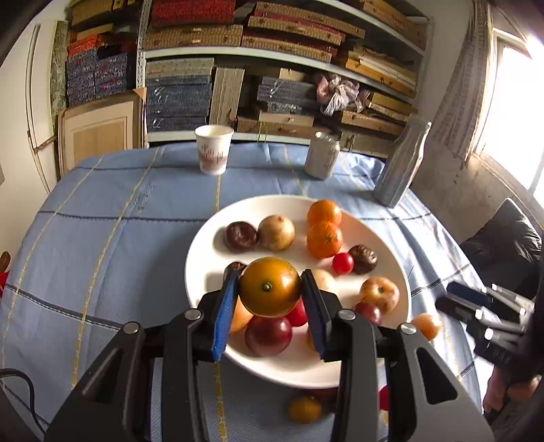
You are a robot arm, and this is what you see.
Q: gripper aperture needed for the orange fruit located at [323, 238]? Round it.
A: Just about 4 centimeters.
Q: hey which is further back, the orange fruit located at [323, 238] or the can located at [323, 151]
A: It's the can.
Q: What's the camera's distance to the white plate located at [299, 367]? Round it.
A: Roughly 15 centimeters from the viewpoint.
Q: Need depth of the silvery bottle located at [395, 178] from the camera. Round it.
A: Somewhere near 38 centimeters.
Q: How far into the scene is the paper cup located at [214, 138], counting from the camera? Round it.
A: I'd say 34 centimeters.
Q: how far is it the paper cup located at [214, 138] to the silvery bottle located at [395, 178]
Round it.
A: Best guess: 37 centimeters.
